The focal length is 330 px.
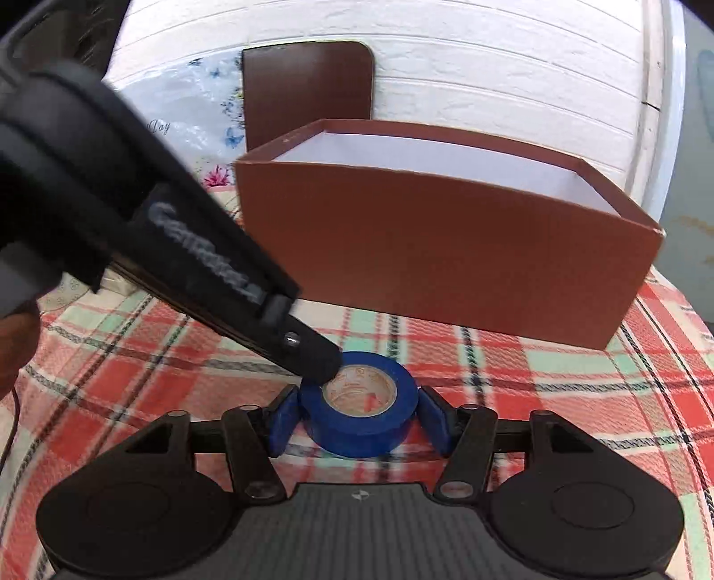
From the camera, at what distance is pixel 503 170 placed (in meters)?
0.301

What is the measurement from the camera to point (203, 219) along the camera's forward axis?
5.7 centimetres

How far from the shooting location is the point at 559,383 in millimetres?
179

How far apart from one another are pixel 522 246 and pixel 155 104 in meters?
0.635

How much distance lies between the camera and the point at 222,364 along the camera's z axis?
7.32 inches

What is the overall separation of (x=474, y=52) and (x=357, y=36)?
18.0cm

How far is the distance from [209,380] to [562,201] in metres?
0.220

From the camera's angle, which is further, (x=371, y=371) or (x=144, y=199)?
(x=371, y=371)

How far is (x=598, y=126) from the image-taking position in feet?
1.282

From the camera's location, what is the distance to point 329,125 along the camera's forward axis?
31.1 cm

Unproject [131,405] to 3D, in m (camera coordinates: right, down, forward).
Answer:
(-0.136, 0.054, 0.154)

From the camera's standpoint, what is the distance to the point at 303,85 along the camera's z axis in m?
0.412

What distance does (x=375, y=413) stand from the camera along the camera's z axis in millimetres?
126

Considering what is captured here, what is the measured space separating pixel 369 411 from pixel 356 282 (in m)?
0.105

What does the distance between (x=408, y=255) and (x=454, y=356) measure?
0.222 feet

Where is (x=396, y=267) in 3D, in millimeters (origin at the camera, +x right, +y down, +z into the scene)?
(21, -28, 203)

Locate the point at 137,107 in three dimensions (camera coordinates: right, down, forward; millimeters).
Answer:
(-427, -390, 426)

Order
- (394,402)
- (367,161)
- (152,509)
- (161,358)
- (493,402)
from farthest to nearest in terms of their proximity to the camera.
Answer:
(367,161) > (161,358) > (493,402) > (394,402) > (152,509)

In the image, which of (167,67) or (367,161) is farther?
(167,67)

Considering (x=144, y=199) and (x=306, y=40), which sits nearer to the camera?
(x=144, y=199)

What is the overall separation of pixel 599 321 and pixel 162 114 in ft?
2.262

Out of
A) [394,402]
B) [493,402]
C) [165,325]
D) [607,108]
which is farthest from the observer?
[607,108]

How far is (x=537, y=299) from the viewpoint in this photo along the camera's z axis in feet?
0.624
